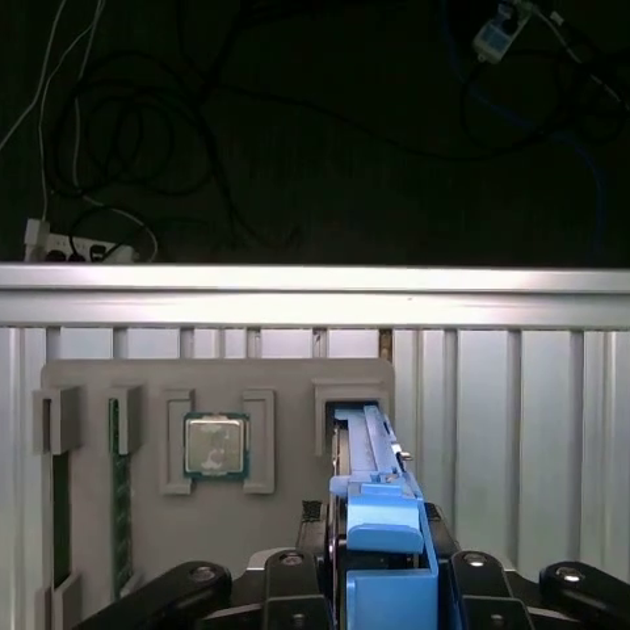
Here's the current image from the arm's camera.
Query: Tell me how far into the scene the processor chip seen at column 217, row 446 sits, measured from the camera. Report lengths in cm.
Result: Around 29.1 cm.
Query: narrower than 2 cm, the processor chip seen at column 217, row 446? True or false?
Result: False.
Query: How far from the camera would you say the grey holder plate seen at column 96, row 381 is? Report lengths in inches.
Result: Around 11.8 in.
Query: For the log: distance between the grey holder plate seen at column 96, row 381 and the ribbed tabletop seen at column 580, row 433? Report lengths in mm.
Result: Around 294 mm.
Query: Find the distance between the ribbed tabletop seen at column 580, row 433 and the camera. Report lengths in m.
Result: Around 0.321 m.
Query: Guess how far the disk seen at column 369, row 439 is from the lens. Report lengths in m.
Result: Around 0.206 m.
